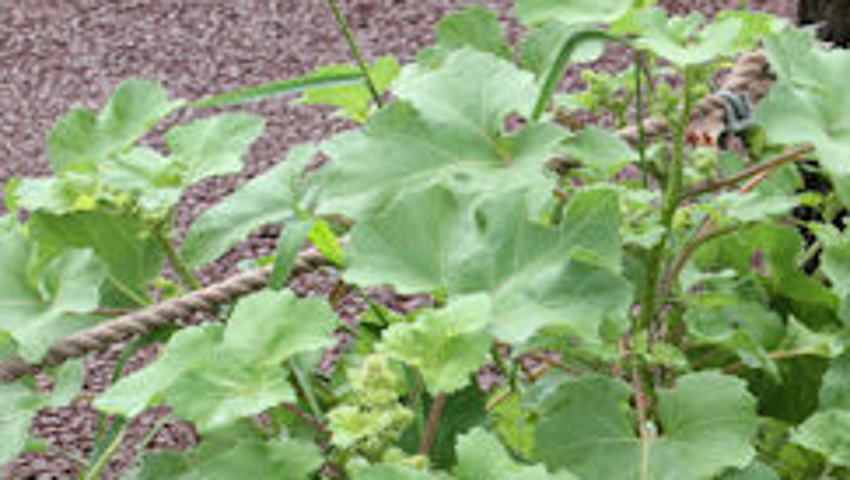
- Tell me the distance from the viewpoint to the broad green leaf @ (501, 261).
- ~1.56 m.
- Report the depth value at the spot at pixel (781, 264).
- ~1.84 m.
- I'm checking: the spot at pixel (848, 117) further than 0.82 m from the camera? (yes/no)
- Yes.
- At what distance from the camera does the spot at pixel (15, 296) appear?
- ~1.64 m.
